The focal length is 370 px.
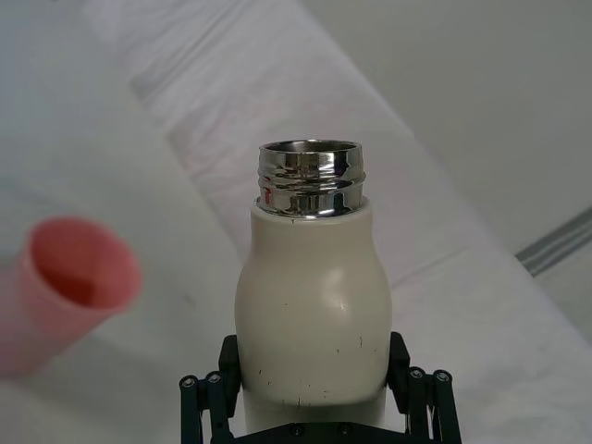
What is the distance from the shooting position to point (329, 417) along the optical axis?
0.14 metres

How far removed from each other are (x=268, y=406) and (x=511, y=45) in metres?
0.84

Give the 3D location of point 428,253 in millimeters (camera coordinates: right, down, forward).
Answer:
(185, 37, 521)

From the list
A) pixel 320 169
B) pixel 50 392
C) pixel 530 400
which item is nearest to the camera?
pixel 320 169

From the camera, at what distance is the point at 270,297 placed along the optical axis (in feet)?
0.45

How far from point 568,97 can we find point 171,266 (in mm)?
772

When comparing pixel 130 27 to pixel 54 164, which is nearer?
pixel 54 164

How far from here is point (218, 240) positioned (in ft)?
1.73

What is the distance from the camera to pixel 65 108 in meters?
0.43

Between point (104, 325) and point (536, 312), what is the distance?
509 mm

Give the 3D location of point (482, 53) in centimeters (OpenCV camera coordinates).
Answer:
(37.3, -35.8, 73.8)

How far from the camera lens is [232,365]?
0.512 feet

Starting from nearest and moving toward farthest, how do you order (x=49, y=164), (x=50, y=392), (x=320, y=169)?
(x=320, y=169) < (x=50, y=392) < (x=49, y=164)

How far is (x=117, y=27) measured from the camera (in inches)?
27.72

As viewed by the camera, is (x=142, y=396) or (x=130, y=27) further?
(x=130, y=27)

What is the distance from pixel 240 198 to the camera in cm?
62.7

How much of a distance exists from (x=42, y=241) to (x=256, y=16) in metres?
0.56

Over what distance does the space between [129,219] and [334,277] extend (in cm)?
32.9

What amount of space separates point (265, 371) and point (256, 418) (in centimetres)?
2.7

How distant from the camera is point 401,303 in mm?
532

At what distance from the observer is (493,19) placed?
0.73 metres

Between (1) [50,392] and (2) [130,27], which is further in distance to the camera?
(2) [130,27]

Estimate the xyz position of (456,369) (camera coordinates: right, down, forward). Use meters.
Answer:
(0.222, 0.201, 0.512)
